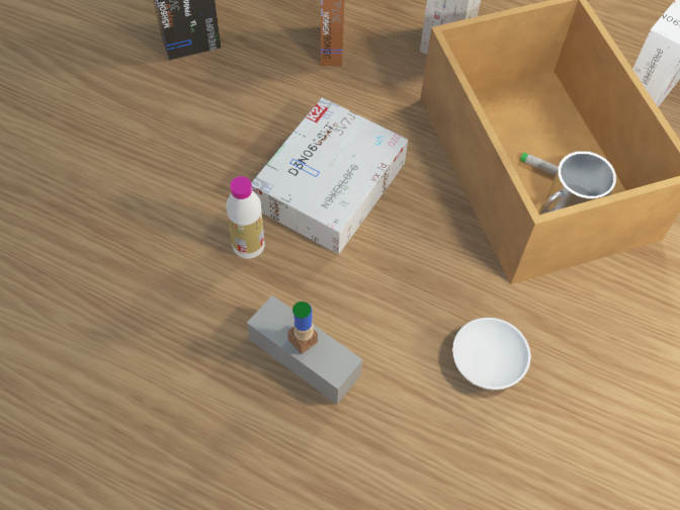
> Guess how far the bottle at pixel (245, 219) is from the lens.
Looking through the camera, the bottle at pixel (245, 219) is about 1.23 metres away.
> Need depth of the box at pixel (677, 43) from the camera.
Looking through the camera, the box at pixel (677, 43) is about 1.31 metres away.
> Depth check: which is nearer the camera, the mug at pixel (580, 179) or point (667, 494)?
When the mug at pixel (580, 179) and point (667, 494) are compared by distance to the camera, the closer is point (667, 494).
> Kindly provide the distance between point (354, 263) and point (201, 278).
Point (354, 263) and point (201, 278) are 0.23 metres apart.
